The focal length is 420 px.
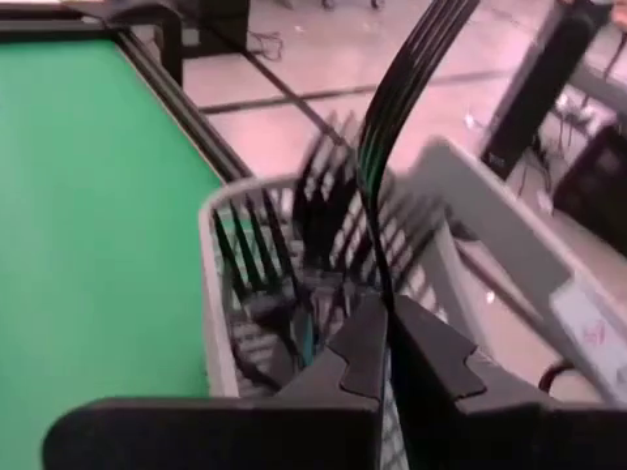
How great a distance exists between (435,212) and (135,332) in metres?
0.23

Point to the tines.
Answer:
(417, 65)

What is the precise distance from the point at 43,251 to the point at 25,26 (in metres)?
0.34

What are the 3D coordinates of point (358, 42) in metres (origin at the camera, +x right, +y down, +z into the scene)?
(0.312, -1.317, 2.866)

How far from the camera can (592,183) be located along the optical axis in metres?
1.90

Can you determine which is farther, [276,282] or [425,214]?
[276,282]

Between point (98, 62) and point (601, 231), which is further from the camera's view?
point (601, 231)

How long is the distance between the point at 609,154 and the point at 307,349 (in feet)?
7.04

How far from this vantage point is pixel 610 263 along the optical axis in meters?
1.86

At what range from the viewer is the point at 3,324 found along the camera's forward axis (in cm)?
28.2

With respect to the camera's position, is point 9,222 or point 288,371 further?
point 9,222

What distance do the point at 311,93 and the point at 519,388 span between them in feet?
7.50

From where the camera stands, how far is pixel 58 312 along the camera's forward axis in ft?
0.96

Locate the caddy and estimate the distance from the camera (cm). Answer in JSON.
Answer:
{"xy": [307, 222], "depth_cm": 17.8}

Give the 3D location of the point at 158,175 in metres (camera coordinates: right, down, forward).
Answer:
(-0.144, -0.056, 0.408)

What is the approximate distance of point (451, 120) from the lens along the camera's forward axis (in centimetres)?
233.1

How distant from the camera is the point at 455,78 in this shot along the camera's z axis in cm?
276.3

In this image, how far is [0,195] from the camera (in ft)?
1.17

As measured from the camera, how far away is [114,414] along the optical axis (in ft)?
0.12
